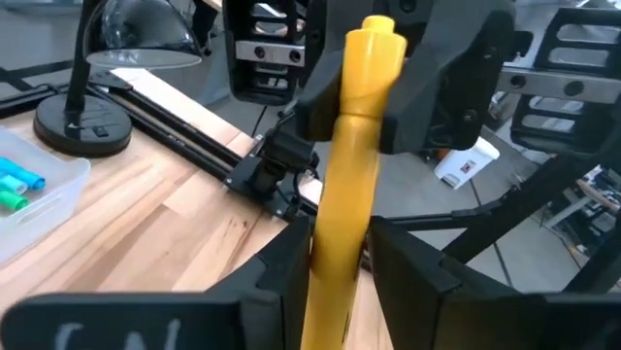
The separation between the fingertips and the yellow marker seen at [374, 45] measures 61 mm.
The separation between the fingertips and the green marker seen at [12, 200] measures 437 mm.
